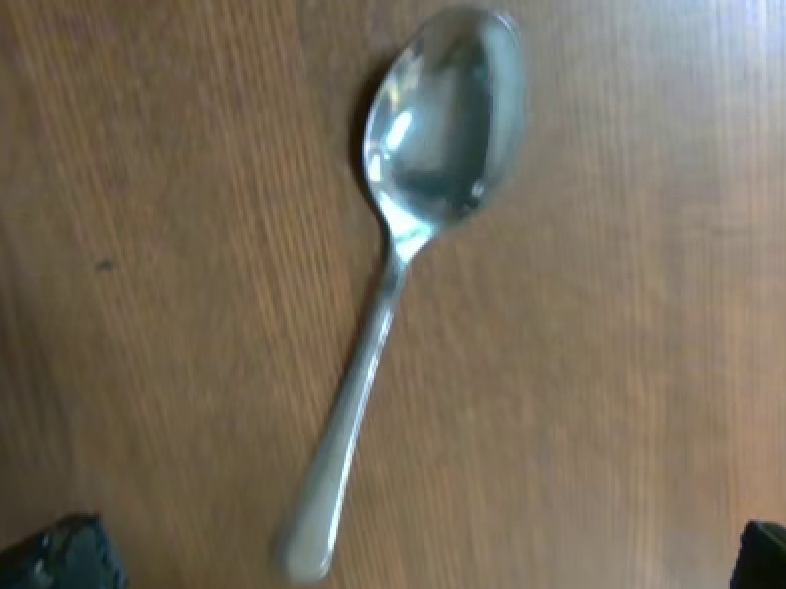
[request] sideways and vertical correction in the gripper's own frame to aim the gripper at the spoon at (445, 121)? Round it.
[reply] The gripper should go 1cm right and 4cm up.
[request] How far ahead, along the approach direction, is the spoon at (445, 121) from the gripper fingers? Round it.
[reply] 12cm more.
